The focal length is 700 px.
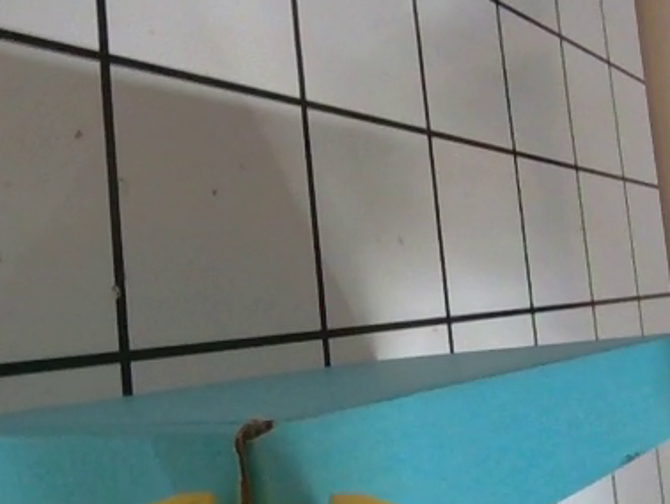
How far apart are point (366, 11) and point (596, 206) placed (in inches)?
11.30

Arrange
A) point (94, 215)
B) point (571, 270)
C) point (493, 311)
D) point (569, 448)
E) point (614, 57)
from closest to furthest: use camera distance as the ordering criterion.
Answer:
point (569, 448), point (94, 215), point (493, 311), point (571, 270), point (614, 57)

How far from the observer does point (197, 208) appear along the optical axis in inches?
9.98

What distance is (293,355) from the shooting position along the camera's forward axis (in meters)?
0.281

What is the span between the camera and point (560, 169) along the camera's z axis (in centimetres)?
51.6

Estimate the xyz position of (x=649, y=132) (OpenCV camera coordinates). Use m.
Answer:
(0.292, -0.111, 0.690)

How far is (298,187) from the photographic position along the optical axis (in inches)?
11.73

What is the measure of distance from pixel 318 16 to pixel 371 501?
0.274 m

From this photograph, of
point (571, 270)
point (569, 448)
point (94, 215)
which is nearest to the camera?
point (569, 448)

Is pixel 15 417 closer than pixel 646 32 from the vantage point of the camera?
Yes

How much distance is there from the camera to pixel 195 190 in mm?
254

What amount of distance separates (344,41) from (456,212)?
11.6 centimetres

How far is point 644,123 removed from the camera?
0.679 meters

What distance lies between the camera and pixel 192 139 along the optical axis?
0.838ft

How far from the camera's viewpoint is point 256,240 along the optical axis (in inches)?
10.79

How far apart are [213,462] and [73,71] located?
17.0 cm

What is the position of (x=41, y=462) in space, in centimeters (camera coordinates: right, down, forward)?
(-5.3, 3.8, 12.1)

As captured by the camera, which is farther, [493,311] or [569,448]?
[493,311]

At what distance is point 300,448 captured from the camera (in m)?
0.093

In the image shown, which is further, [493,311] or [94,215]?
[493,311]

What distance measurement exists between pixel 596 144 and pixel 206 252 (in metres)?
0.420

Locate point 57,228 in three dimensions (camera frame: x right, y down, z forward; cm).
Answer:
(-8.6, -0.7, 20.9)

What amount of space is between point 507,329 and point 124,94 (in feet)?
0.904
